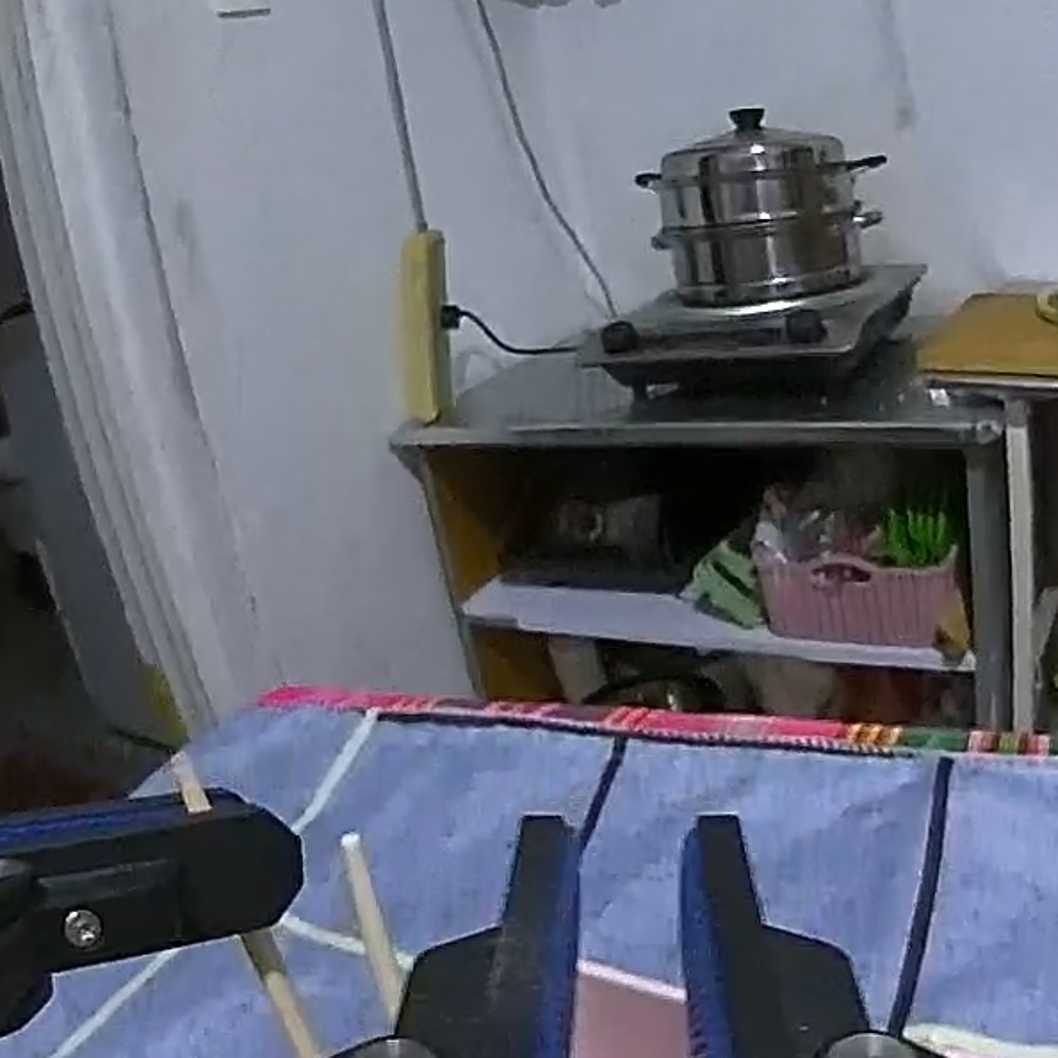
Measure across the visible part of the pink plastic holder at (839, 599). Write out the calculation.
True size ≈ 21.9 cm
Edge pixels: (762, 597), (956, 599)
Size in the image = √((956 - 762)² + (599 - 597)²) = 194 px
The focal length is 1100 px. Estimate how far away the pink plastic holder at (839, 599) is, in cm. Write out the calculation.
Depth = focal length × true size / size in the image = 1100 × 21.9 / 194 = 124.2 cm
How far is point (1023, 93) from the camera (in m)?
1.269
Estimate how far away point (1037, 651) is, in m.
1.165
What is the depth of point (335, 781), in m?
0.564
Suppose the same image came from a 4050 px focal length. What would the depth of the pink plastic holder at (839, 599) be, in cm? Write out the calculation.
Depth = focal length × true size / size in the image = 4050 × 21.9 / 194 = 457.2 cm
